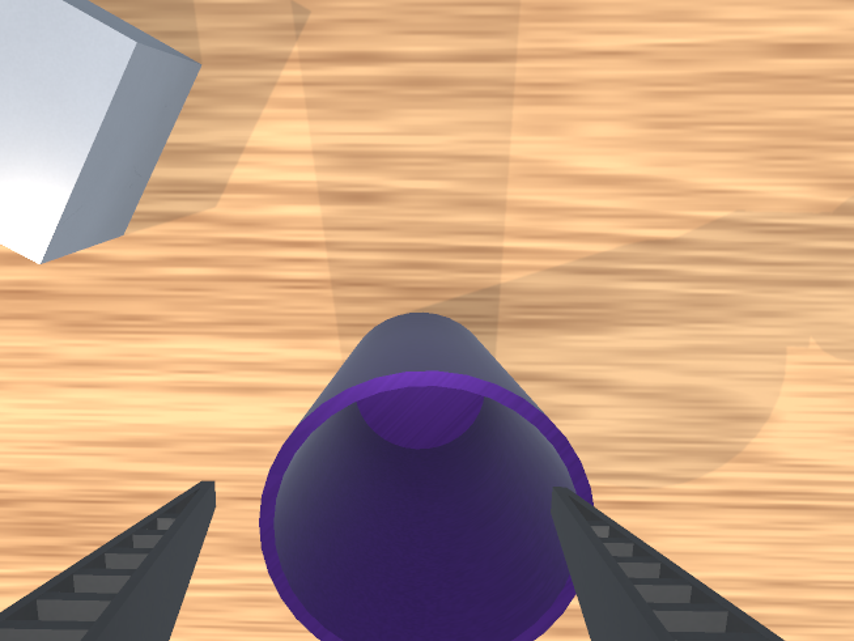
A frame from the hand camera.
**Question:** Could you tell me how far to the left or right the spot at pixel column 709, row 449 is from the fingers? A rough figure will do. Don't use digits.
**Answer:** Right four inches

**Question:** sideways and vertical correction to aim the gripper at the spot at pixel column 60, row 508? A rough figure will do. Don't use digits.
**Answer:** Left four inches and down two inches

**Question:** How far must I translate sideways so my jaws align with the cube at column 38, row 115? A rough figure will do. Don't use digits.
**Answer:** Left three inches

**Question:** Would the hand remain short of the cube at column 38, row 115 following a 5 inches forward move along its axis? (Y/N)
**Answer:** N

**Question:** I need to center on the cup at column 421, row 505. Shift left or right?
**Answer:** Right

**Question:** aim check on the spot at pixel column 352, row 190, tolerance 1 inch
(Y/N)
**Answer:** N

**Question:** how far do I still have to push forward to be even with the cup at column 421, row 505
A rough figure will do. Don't use digits.
**Answer:** Three inches

